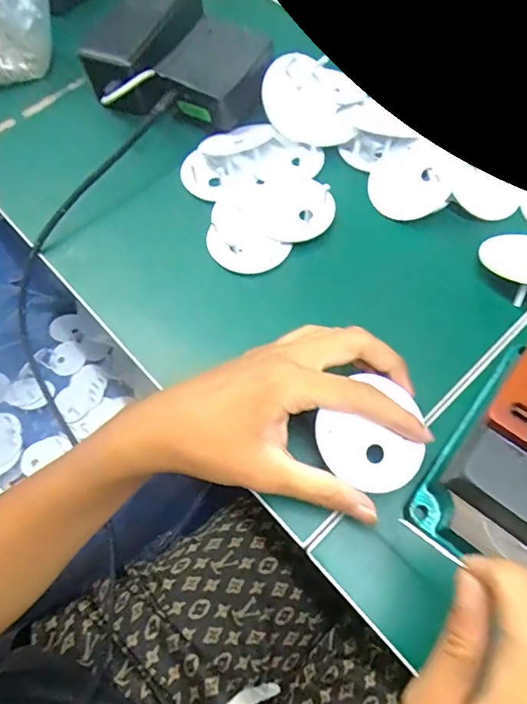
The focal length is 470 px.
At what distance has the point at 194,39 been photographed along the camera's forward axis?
0.393 m

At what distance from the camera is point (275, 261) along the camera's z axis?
347 mm

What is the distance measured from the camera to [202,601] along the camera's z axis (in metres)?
0.399

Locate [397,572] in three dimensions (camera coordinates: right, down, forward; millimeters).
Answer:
(77, 126, 268)

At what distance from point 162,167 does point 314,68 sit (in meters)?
0.141

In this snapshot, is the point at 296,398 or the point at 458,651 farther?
the point at 296,398

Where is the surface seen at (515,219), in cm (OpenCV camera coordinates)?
(18.9, -9.9, 35.1)

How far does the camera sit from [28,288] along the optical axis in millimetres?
659

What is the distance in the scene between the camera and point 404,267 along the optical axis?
34.5cm

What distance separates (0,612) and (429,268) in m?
0.361

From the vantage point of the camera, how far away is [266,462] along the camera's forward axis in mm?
240

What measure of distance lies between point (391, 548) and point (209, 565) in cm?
20.5

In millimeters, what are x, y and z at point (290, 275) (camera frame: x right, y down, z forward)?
(20, -57, 348)

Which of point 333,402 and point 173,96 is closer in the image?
point 333,402

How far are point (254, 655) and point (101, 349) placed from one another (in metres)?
0.521

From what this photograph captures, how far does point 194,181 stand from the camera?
1.202ft

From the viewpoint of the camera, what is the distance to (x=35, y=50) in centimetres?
41.0

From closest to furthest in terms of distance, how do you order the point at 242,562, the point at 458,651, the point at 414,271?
the point at 458,651
the point at 414,271
the point at 242,562

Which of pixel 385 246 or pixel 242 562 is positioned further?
pixel 242 562

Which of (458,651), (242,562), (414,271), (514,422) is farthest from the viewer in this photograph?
(242,562)

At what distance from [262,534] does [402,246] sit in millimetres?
286

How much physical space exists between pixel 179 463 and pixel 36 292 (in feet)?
1.744

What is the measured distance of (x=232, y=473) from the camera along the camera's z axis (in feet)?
0.794
